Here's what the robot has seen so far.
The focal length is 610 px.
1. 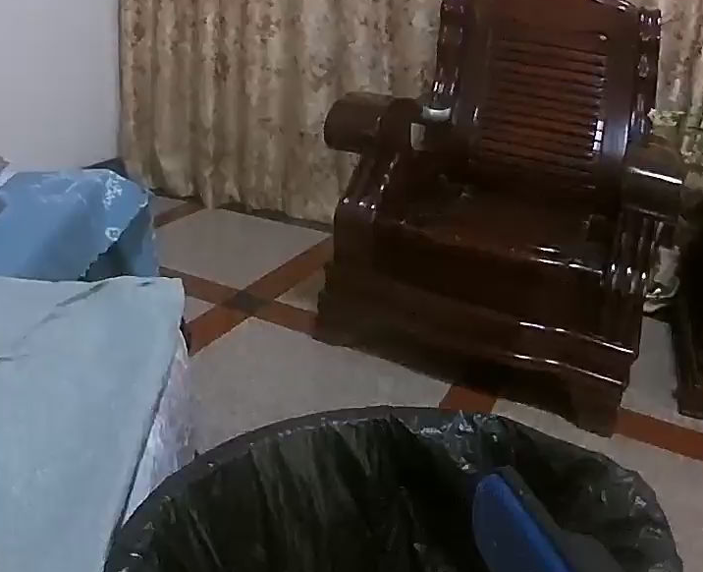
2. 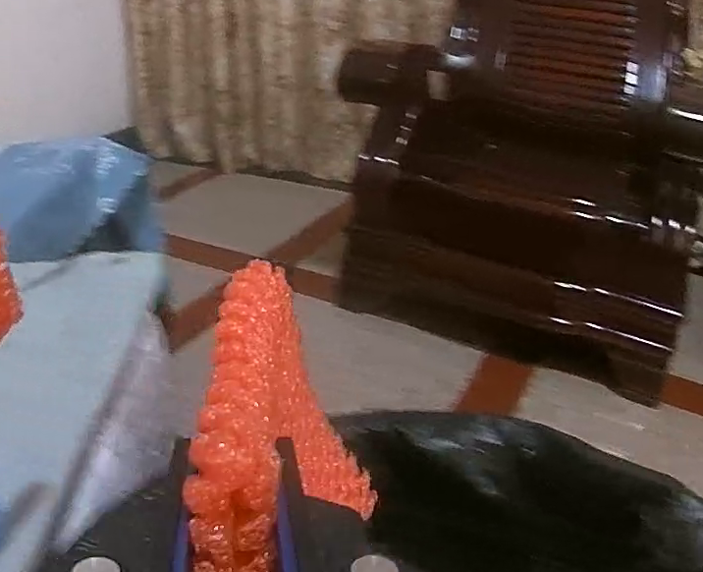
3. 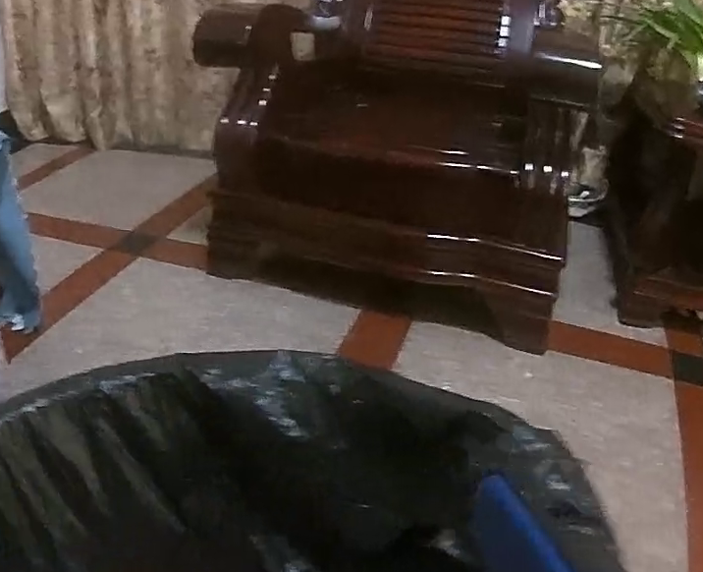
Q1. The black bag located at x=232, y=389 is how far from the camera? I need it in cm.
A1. 31

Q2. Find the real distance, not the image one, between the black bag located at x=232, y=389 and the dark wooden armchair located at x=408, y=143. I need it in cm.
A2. 100

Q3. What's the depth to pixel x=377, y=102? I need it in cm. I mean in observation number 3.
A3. 155

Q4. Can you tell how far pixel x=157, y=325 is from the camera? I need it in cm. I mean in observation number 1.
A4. 58

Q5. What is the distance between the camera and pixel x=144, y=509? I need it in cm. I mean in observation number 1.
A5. 34

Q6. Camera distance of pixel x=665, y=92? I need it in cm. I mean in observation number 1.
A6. 168

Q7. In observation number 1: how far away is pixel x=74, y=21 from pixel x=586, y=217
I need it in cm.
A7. 217

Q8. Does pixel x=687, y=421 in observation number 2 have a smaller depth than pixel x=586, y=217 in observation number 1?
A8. yes

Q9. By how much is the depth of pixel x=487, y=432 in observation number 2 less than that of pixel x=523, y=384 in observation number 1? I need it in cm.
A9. 112

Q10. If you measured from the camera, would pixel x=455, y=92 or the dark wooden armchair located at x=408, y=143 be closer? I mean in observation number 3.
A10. dark wooden armchair located at x=408, y=143

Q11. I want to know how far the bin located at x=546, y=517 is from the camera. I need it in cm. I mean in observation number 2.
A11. 32

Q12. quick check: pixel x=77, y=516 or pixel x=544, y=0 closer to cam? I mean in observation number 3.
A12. pixel x=77, y=516

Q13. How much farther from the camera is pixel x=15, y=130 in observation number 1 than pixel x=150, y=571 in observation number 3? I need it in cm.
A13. 181

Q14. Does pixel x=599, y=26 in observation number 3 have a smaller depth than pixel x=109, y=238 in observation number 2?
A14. no

